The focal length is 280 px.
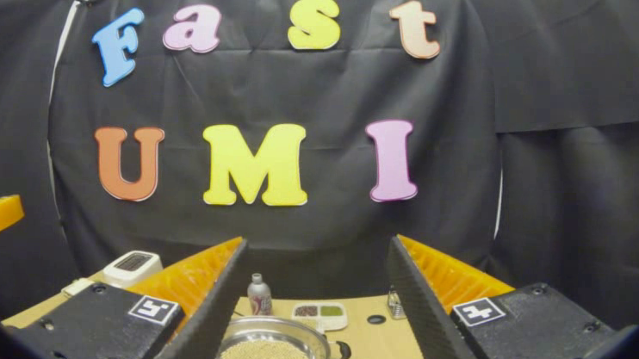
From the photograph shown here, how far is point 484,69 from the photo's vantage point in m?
0.881

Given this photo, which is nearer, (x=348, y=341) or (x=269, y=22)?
(x=348, y=341)

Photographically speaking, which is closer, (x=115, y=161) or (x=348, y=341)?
(x=348, y=341)

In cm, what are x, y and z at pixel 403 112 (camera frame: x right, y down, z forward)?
(29.4, -25.7, 90.7)

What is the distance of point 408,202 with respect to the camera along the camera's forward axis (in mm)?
918

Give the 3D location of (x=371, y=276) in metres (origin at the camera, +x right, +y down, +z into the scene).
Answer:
(0.187, 0.411, 0.952)

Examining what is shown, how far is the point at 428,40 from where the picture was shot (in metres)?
0.929

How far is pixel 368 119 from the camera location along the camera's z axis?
920mm

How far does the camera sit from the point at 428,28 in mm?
931

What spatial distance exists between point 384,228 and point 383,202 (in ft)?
0.341

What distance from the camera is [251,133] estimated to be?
2.993ft

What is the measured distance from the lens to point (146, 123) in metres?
0.874

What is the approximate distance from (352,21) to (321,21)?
126 millimetres

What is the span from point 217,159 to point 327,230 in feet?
1.503

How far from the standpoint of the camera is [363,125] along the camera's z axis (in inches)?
36.20

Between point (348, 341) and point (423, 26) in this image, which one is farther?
point (423, 26)

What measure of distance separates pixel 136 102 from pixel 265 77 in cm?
53.2

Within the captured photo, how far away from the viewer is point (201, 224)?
899 millimetres

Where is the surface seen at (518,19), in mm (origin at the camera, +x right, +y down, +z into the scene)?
(773, -640, 672)

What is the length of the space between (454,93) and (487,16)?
1.585 ft

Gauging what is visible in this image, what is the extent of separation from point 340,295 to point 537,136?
929 millimetres
